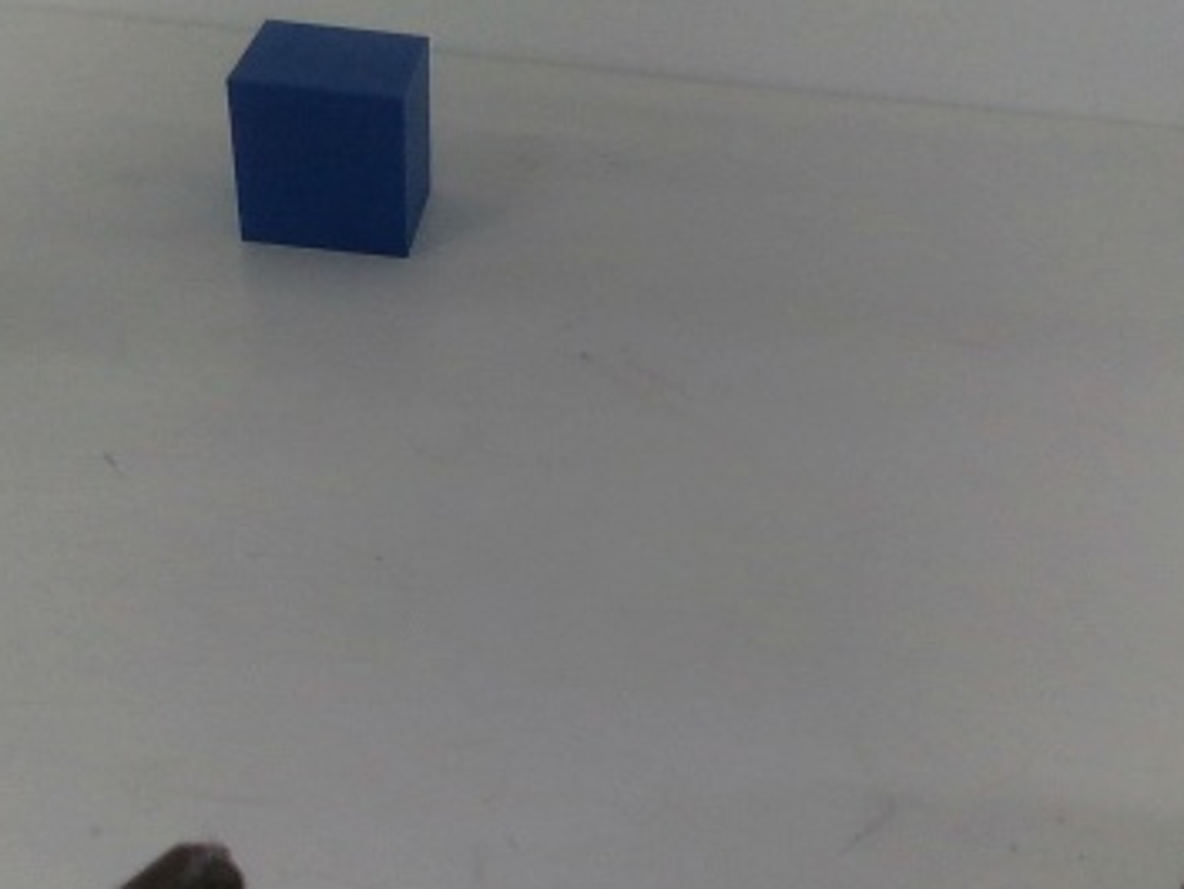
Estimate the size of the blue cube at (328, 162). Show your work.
Actual size: about 6.6 cm
Edge pixels: (328, 28), (328, 246)
Size in the image = 246 - 28 = 218 px
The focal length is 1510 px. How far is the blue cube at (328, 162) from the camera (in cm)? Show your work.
Distance from the camera = focal length * actual size / size in the image = 1510 * 6.6 / 218 = 45.7 cm
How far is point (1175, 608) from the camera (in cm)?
37.4
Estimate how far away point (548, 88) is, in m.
0.596
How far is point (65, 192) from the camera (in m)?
0.489
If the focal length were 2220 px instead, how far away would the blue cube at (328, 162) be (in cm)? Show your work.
Distance from the camera = focal length * actual size / size in the image = 2220 * 6.6 / 218 = 67.2 cm
